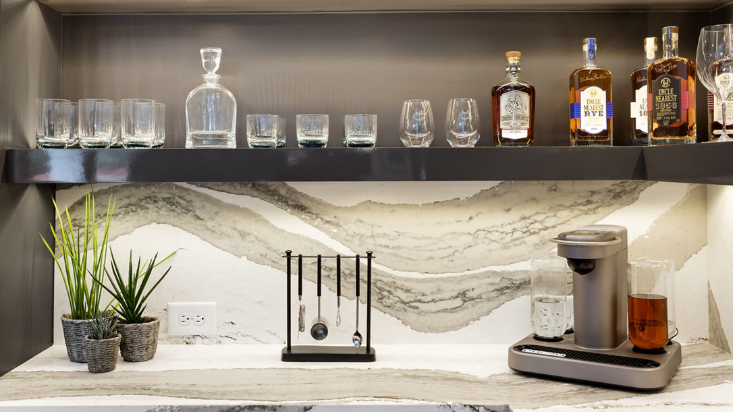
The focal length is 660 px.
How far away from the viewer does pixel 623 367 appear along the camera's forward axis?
1.48m

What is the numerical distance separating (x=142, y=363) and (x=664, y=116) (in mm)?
1421

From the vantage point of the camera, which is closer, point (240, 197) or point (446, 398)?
point (446, 398)

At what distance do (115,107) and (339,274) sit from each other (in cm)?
73

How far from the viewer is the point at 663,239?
1.89 m

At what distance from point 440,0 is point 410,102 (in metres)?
0.29

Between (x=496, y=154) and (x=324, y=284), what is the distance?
0.62 metres

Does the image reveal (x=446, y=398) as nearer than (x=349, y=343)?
Yes

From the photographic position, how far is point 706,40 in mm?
1347

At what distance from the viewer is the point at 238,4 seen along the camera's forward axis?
1.77 metres

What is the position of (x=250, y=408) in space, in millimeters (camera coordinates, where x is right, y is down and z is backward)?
(-243, 422, -1388)

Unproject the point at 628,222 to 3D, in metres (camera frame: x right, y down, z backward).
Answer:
(0.74, 0.05, -1.89)

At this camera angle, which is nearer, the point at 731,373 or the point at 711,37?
the point at 711,37

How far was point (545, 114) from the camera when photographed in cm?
186

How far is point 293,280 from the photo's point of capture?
1894mm

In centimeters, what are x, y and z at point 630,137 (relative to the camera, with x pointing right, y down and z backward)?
(74, -19, -185)

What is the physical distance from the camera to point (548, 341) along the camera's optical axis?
1.67 meters

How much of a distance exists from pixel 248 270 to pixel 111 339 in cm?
43

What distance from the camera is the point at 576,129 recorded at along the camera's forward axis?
1731 millimetres

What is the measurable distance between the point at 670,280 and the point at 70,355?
59.3 inches

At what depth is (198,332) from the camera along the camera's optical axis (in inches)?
73.9
